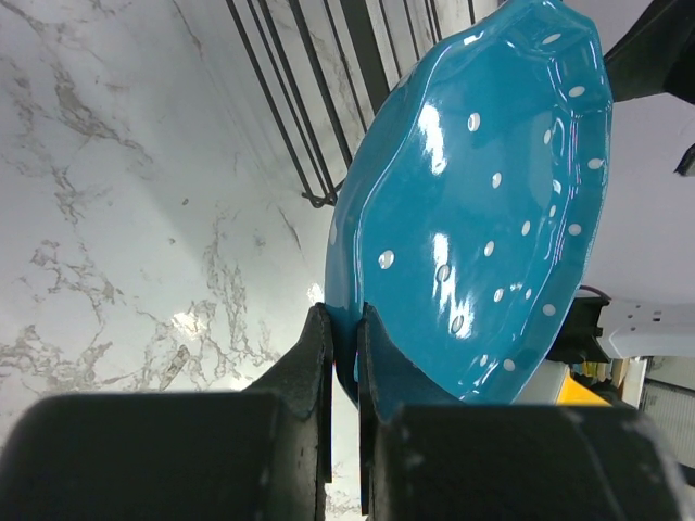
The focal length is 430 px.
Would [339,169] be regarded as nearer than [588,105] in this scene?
No

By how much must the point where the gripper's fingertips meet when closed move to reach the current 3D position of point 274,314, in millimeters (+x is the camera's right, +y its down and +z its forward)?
(-53, 17, 144)

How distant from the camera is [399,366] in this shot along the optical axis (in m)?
0.09

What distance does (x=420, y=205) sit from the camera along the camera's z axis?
16.2 centimetres

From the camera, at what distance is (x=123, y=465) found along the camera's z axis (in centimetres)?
3.0

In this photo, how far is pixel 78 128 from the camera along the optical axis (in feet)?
0.61

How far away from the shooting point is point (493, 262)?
0.693ft

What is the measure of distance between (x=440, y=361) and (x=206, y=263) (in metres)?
0.14

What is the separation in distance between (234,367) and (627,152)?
730mm

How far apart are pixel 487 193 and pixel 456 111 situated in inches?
1.79

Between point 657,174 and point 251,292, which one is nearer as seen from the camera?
point 251,292

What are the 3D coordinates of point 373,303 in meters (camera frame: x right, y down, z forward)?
(0.007, 0.015, 0.157)

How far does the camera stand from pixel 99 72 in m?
0.19

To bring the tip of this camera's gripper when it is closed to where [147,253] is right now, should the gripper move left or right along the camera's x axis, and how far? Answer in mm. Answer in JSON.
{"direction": "left", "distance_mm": 105}

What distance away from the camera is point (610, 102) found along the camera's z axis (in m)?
0.21

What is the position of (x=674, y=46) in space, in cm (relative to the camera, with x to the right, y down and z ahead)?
(17.8, -12.0, 23.4)

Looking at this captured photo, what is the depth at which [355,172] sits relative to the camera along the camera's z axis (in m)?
0.13

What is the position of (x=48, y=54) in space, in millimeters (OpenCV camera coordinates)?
(-127, -86, 175)

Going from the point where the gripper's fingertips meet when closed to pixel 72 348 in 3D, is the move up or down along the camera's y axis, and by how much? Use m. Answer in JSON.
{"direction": "down", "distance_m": 0.022}

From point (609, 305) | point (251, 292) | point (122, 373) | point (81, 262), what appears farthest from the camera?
point (609, 305)

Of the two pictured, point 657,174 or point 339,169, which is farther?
point 657,174

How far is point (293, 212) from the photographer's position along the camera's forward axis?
0.964 feet

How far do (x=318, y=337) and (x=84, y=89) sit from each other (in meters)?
0.17

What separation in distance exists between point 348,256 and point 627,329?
534 mm

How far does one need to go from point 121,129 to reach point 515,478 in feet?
0.73

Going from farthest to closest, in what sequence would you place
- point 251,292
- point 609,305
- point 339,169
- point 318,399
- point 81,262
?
point 609,305
point 339,169
point 251,292
point 81,262
point 318,399

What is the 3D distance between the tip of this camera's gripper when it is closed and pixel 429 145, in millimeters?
68
